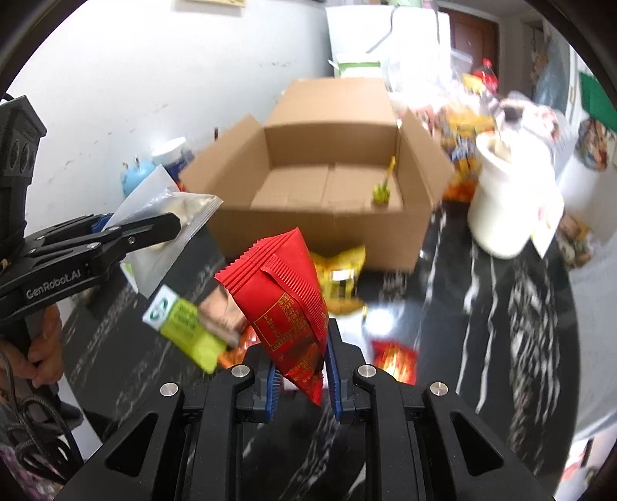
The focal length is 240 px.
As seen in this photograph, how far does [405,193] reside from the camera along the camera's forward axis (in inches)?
11.76

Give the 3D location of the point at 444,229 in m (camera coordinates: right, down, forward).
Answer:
(0.191, -0.045, 0.279)

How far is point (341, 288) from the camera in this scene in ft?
0.662

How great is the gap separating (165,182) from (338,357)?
0.174 m

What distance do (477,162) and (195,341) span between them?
0.425 meters

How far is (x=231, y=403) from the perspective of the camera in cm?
6.0

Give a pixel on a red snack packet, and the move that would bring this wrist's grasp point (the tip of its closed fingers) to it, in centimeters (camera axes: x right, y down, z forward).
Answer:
(285, 293), offset (-0.7, -2.7, -5.3)

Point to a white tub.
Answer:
(513, 193)

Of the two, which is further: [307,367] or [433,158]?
[433,158]

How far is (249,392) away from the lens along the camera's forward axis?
0.070m

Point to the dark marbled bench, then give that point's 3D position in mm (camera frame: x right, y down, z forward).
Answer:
(482,328), at (185, 67, 187)

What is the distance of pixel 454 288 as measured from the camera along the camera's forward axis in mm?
224

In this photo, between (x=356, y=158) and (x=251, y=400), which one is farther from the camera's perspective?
(x=356, y=158)

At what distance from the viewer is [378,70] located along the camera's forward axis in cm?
50.5

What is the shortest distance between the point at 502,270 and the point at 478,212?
81mm

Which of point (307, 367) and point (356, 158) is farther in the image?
point (356, 158)

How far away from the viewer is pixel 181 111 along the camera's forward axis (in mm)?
397

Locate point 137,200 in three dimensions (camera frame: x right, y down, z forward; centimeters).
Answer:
(-12.8, -4.9, 14.6)

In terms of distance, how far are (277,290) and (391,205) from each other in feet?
0.947

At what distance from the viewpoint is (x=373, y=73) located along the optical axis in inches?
20.21
